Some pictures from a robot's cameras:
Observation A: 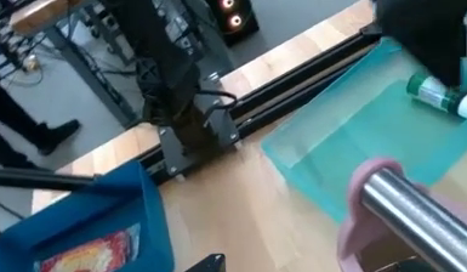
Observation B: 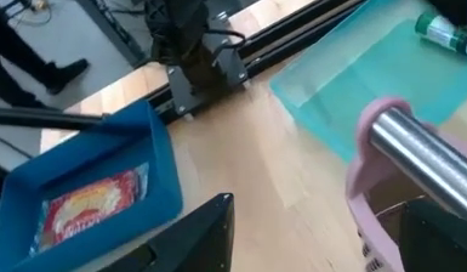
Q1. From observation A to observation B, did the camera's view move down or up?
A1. down

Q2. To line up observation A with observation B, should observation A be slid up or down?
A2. up

